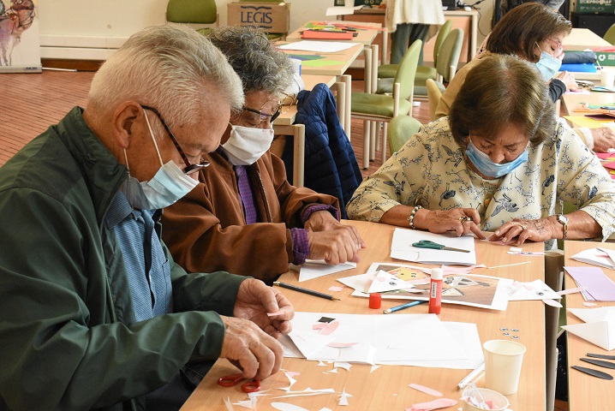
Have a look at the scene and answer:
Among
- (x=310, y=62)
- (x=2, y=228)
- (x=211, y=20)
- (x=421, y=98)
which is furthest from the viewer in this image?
(x=211, y=20)

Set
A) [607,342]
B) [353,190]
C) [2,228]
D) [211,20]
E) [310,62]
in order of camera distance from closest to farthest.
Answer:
1. [2,228]
2. [607,342]
3. [353,190]
4. [310,62]
5. [211,20]

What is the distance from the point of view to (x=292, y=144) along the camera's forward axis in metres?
3.44

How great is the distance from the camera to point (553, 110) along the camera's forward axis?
7.77 ft

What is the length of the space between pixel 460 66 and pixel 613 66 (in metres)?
3.93

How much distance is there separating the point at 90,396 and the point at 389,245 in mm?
1194

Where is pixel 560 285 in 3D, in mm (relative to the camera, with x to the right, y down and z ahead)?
(732, 232, 2186)

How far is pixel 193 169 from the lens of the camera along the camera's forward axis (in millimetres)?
1535

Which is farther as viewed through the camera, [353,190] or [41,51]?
[41,51]

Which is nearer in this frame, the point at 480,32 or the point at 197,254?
the point at 197,254

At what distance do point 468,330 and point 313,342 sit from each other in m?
0.36

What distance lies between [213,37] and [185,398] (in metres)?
1.05

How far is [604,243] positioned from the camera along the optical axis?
232cm

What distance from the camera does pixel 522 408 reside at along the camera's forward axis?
1366mm

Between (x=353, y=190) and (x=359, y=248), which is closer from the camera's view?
(x=359, y=248)

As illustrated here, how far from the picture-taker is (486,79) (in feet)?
7.43

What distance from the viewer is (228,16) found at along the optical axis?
9102mm

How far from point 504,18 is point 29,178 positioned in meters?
2.78

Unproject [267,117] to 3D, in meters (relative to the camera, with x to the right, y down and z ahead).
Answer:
(-0.12, -0.26, 2.25)

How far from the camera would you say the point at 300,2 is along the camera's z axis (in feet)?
31.8

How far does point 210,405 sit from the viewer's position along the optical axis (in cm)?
138

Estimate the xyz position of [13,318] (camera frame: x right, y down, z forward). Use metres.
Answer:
(-0.49, 0.19, 1.25)

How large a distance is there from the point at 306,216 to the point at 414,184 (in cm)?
41
